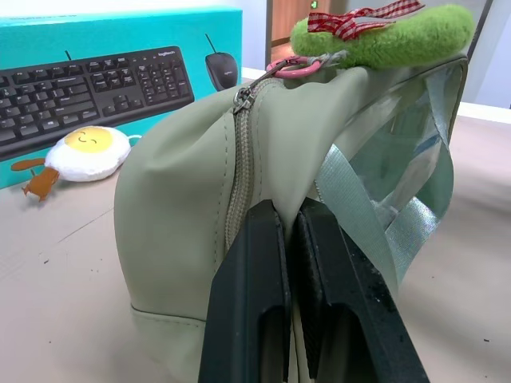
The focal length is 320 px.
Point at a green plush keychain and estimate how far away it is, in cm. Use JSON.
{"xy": [423, 39], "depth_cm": 11.9}
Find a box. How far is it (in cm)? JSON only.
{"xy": [33, 41], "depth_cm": 30.6}
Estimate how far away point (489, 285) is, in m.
0.235
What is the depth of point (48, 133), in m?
0.344
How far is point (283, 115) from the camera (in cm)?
10.4
